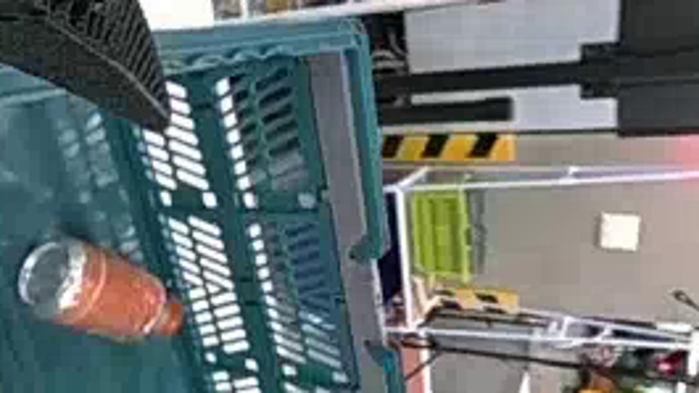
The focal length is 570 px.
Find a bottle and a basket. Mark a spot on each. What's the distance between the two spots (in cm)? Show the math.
Bottle: pixel (104, 294), depth ≈ 42.5 cm
Basket: pixel (362, 267), depth ≈ 46.5 cm
Difference across the image ≈ 19.2 cm
Depth difference = 46.5 - 42.5 = 4.0 cm
Straight-line distance = sqrt(difference across the image^2 + depth difference^2) = sqrt(19.2^2 + 4.0^2) = 19.6 cm
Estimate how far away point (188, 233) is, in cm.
52.5
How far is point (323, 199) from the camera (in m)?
0.450
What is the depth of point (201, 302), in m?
0.559
